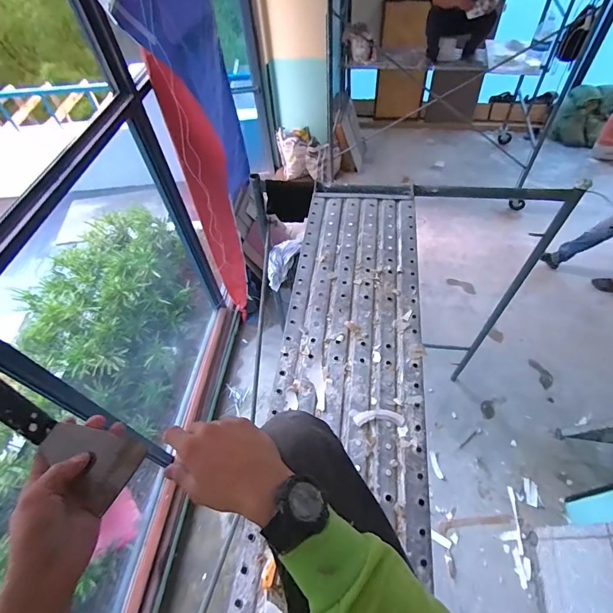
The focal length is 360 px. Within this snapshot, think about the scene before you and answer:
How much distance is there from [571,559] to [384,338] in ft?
5.762

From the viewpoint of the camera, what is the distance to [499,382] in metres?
2.564

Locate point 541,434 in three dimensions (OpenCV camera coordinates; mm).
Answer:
(1568, 848, 2406)

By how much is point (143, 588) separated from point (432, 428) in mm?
1837

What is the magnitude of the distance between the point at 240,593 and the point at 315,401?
39.7cm

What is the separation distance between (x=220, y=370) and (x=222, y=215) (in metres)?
1.106

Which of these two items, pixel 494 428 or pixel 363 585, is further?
pixel 494 428

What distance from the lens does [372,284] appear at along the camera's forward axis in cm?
108.9

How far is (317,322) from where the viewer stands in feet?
3.395

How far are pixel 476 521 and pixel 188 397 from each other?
194.1 centimetres

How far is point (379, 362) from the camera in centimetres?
94.7

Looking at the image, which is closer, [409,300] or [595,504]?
[409,300]

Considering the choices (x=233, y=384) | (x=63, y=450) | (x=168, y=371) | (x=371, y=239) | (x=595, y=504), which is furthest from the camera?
(x=233, y=384)

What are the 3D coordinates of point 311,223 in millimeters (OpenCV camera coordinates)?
(19, -294, 1273)

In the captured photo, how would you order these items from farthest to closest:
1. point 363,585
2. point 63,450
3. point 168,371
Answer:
1. point 168,371
2. point 63,450
3. point 363,585

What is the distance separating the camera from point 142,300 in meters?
2.593

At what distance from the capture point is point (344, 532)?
329 mm

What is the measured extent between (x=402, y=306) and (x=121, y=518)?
209.7 centimetres

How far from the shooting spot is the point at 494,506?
2.126 m

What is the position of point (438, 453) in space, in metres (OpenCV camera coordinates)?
(0.842, 0.931, 2.304)

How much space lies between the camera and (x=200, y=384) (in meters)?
2.505

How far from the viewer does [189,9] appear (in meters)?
1.874

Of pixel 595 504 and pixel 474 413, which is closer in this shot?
pixel 595 504
